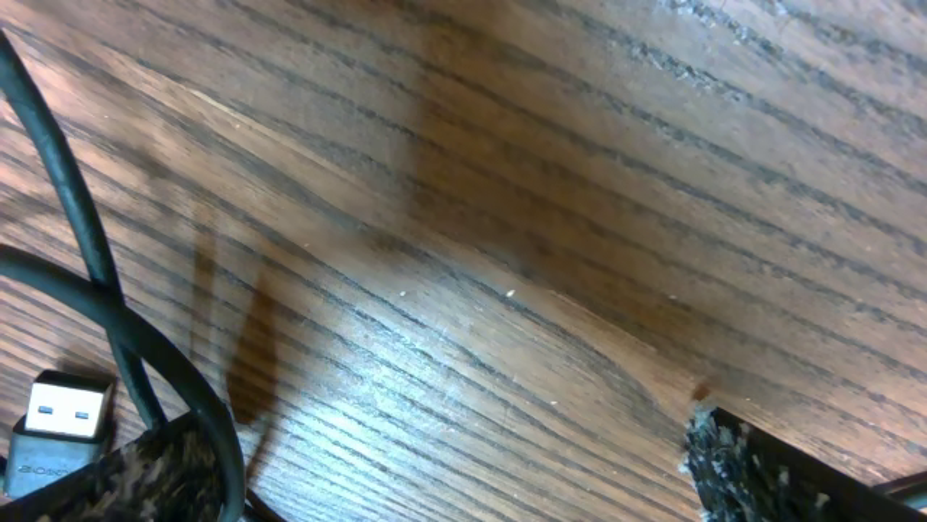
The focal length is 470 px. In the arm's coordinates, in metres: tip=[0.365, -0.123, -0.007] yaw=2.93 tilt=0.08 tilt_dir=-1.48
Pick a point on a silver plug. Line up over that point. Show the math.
Silver plug: at (58, 422)
Where the gripper would land: (460, 421)
Error right in the picture ≈ -0.085 m
Error up in the picture ≈ -0.002 m
Picture right, in the arm's axes = (cos(yaw), sin(yaw)) = (cos(2.93), sin(2.93)) = (-0.978, 0.210)
Picture up, in the arm's axes = (-sin(yaw), cos(yaw)) = (-0.210, -0.978)
Move = error right × picture right + error up × picture up = -0.085 × (-0.978, 0.210) + (-0.002) × (-0.210, -0.978) = (0.084, -0.016) m
Goal = tip + move = (0.365, -0.123) + (0.084, -0.016) = (0.449, -0.139) m
Length of the move = √(0.084² + (-0.016)²) = 0.086 m
Lined up already (within 0.02 m)? 0.086 ≥ 0.02, so no
